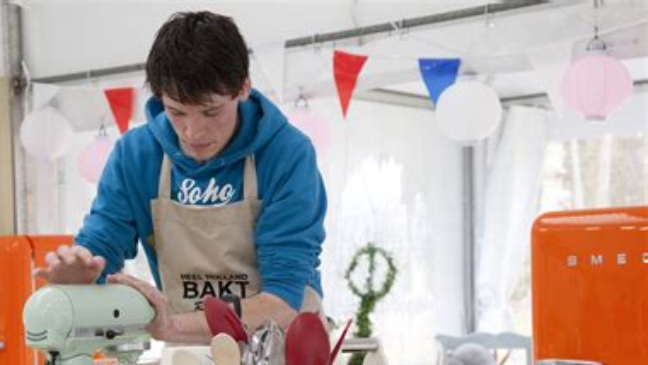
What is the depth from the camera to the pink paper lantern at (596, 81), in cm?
512.9
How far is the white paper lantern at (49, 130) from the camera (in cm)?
666.8
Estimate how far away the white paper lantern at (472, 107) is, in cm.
529.7
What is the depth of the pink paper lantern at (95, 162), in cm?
658.2
